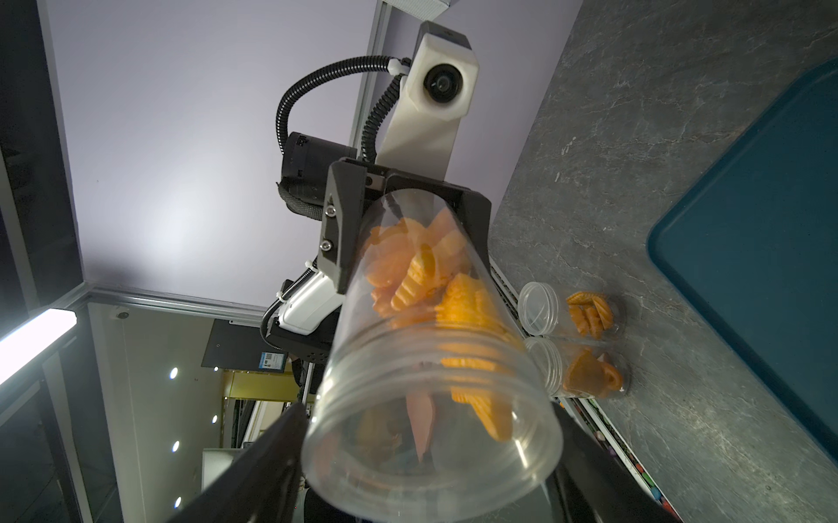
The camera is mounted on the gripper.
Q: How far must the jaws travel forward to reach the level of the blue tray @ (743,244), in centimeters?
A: 20.1 centimeters
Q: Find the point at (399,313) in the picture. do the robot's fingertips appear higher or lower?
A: lower
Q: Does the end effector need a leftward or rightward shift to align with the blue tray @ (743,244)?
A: right
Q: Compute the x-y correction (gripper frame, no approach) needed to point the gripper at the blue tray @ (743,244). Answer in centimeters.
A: 31.4 centimeters to the right, then 3.2 centimeters down
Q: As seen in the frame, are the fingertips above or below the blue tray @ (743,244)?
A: below
